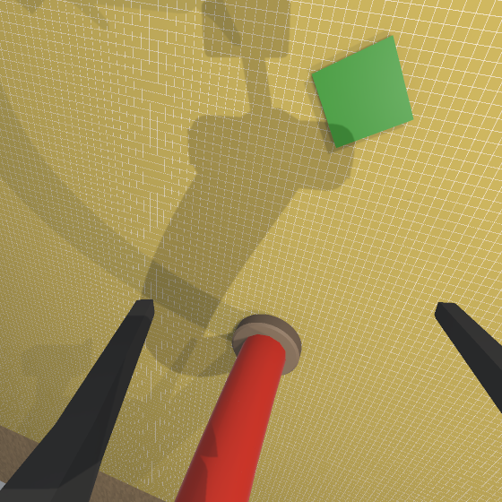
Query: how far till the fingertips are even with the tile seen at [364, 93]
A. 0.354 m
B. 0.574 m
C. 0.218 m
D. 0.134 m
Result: C. 0.218 m
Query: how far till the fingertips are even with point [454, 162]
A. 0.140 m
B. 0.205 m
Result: B. 0.205 m
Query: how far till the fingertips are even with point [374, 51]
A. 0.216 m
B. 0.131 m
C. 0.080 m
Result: A. 0.216 m
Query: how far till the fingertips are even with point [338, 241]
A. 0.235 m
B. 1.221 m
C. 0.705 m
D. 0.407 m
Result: A. 0.235 m
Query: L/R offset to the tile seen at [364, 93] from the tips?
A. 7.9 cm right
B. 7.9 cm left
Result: A. 7.9 cm right
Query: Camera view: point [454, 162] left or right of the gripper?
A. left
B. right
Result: B. right
